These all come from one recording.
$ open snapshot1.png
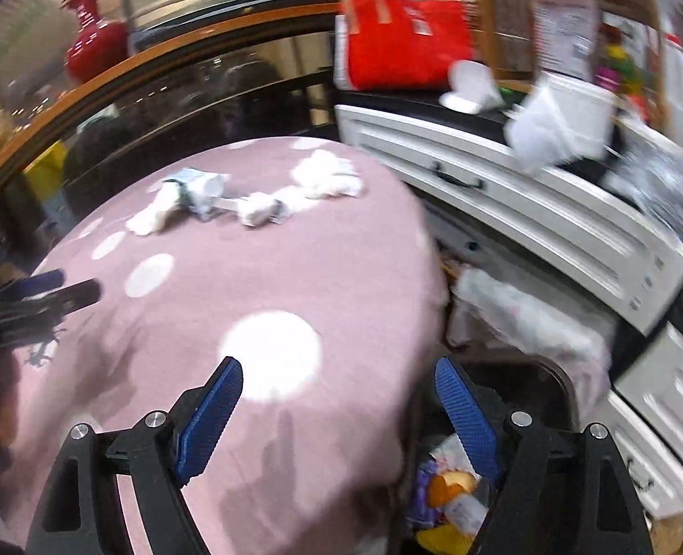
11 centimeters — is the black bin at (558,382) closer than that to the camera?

No

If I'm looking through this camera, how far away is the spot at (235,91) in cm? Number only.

122.8

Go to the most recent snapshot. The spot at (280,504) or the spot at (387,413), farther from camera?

spot at (387,413)

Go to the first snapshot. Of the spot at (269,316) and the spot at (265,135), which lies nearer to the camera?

spot at (269,316)

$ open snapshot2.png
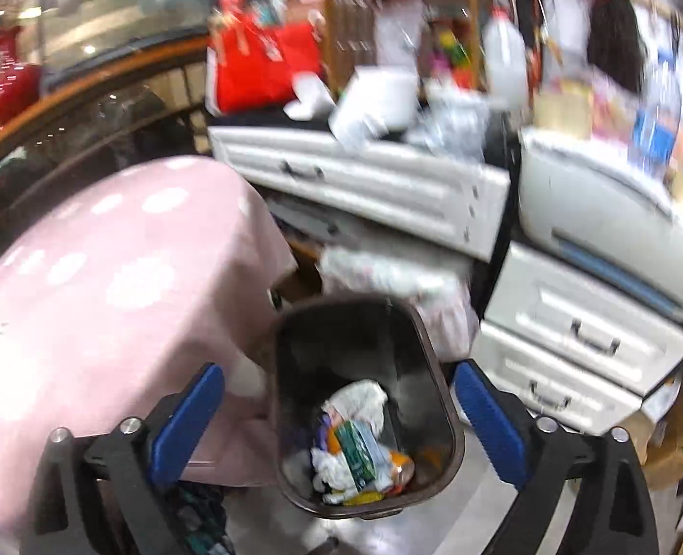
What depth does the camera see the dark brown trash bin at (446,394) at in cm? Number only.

31.9

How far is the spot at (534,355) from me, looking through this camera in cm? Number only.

47.2

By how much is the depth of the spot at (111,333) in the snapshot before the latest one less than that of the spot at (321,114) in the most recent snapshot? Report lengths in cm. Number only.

30.5

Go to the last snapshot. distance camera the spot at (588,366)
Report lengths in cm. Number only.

40.5

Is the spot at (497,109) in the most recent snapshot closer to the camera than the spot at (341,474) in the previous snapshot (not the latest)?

No

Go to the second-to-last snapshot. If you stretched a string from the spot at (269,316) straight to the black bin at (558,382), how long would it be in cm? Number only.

33.9

